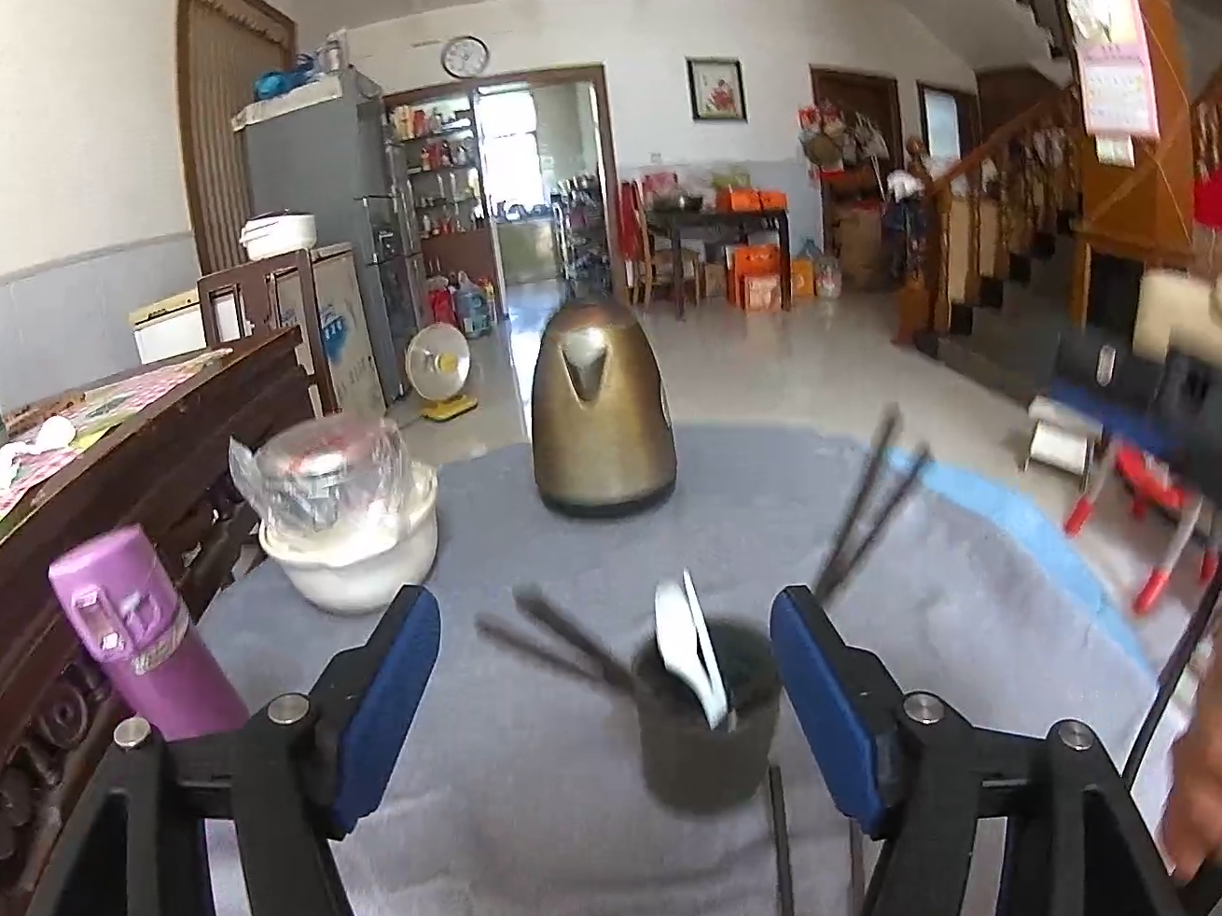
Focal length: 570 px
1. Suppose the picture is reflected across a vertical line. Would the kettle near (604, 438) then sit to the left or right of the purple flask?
left
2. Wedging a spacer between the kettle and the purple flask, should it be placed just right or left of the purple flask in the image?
right
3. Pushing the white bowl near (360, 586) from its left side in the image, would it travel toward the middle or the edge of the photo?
the middle
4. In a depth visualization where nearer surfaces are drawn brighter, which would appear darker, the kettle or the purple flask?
the kettle
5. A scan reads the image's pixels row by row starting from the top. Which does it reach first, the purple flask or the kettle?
the kettle
